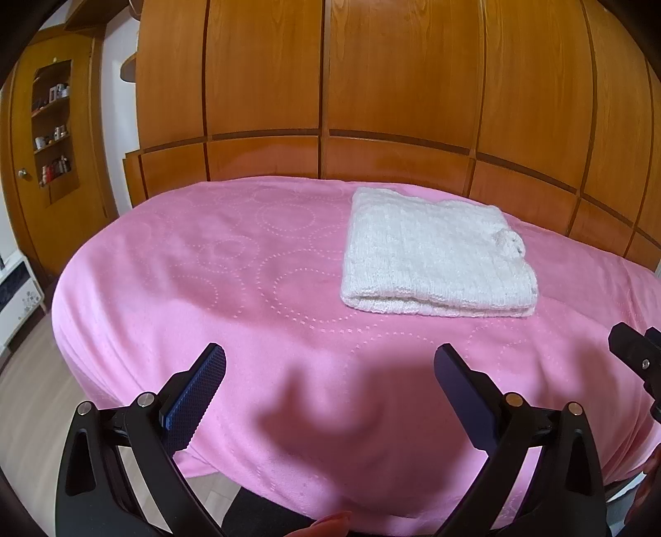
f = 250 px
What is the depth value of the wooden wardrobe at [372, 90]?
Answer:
It's about 0.451 m away.
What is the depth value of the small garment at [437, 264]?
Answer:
It's about 0.267 m away.
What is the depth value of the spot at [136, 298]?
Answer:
It's about 0.263 m away.
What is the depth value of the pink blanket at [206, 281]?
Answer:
It's about 0.305 m away.
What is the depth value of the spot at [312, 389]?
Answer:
It's about 0.190 m away.
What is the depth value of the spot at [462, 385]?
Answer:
It's about 0.082 m away.
